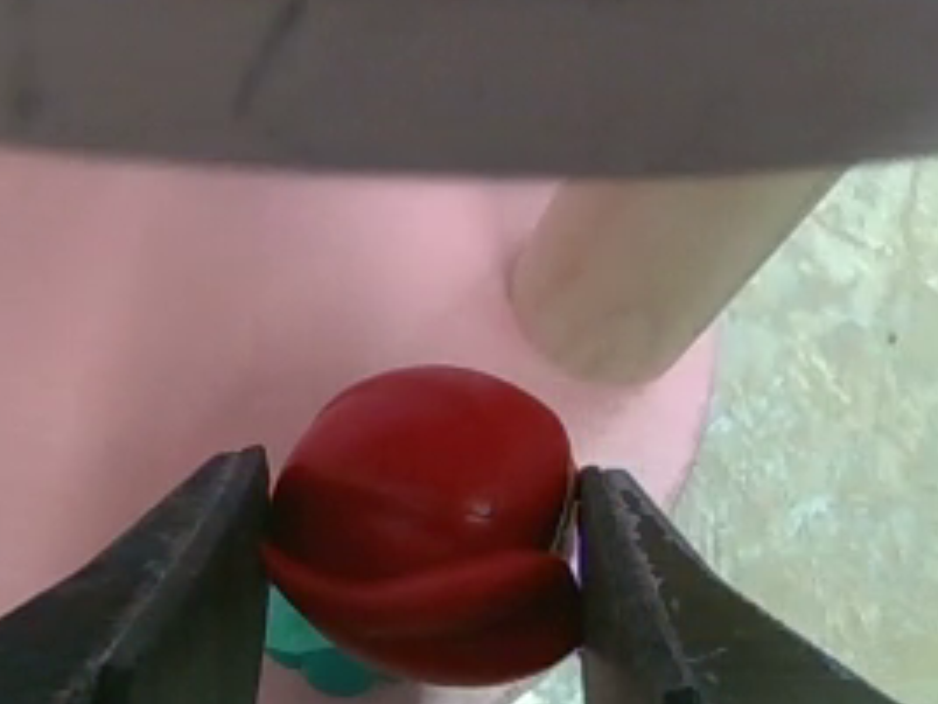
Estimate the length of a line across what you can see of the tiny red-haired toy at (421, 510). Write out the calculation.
Real size ≈ 3.3 cm
Opposite edges: (421, 369), (421, 681)
Size in pixels = 681 − 369 = 312 px
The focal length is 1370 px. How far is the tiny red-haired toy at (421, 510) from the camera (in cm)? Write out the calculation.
Distance from the camera = focal length × real size ÷ size in pixels = 1370 × 3.3 ÷ 312 = 14.5 cm
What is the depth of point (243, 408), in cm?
19.2
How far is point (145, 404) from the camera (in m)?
0.188
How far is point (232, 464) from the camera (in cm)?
14.1
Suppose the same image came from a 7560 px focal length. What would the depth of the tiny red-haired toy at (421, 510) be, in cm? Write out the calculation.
Distance from the camera = focal length × real size ÷ size in pixels = 7560 × 3.3 ÷ 312 = 80.0 cm
